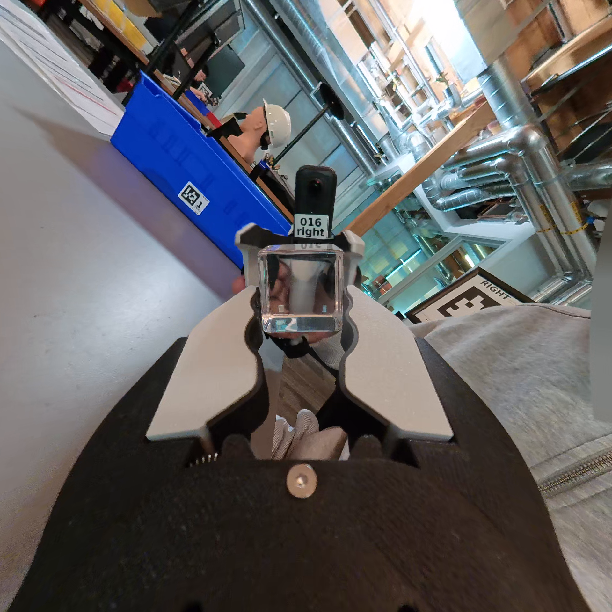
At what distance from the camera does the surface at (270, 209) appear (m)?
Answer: 0.585 m
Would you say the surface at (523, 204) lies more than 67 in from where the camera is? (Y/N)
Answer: Y
